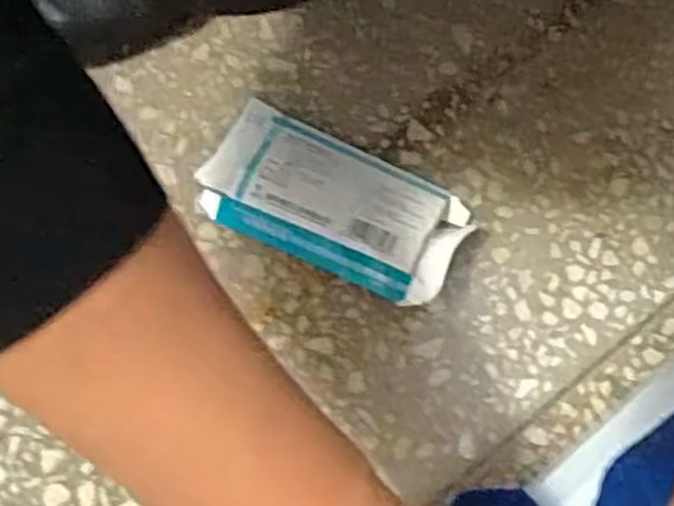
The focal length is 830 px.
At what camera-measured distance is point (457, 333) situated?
0.457 m

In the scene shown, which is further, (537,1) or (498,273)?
(537,1)

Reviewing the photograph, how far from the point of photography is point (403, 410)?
436 mm

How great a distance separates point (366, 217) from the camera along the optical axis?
1.498 feet

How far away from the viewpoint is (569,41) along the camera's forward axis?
530mm

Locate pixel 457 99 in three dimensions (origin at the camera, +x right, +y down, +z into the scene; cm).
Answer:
(7.5, -9.5, 51.0)

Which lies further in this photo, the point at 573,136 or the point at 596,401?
the point at 573,136

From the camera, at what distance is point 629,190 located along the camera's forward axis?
0.491m

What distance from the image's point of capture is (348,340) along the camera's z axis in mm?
452

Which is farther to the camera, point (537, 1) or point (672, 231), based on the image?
point (537, 1)

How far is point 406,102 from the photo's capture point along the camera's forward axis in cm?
50.9

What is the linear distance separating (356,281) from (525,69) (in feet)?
0.590

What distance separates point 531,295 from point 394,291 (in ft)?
0.264

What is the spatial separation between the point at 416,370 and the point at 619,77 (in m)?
0.235

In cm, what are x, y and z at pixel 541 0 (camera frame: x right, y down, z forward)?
(13.5, -16.6, 54.5)

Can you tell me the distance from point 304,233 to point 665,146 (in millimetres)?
230

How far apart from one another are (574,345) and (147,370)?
11.52 inches

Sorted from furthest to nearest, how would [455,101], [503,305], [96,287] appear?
1. [455,101]
2. [503,305]
3. [96,287]

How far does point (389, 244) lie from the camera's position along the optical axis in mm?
450

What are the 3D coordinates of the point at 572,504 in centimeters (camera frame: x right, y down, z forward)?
(10.7, 11.4, 37.6)

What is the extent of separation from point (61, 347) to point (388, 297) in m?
0.250

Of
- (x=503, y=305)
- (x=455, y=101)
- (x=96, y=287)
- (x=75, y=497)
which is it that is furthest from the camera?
(x=455, y=101)

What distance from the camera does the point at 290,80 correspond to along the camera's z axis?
51.1cm
